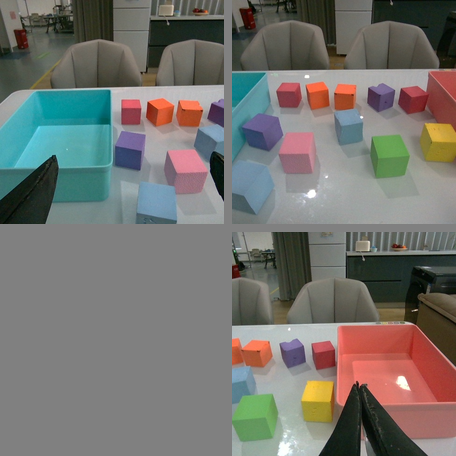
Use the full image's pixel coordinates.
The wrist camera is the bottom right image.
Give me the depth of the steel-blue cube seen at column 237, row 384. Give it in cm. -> 41.3
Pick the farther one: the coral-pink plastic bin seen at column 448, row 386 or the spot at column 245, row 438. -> coral-pink plastic bin seen at column 448, row 386
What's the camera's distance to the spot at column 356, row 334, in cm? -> 60.3
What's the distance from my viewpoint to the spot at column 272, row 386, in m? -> 0.494
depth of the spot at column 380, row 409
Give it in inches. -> 3.0
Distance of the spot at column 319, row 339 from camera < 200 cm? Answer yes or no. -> yes
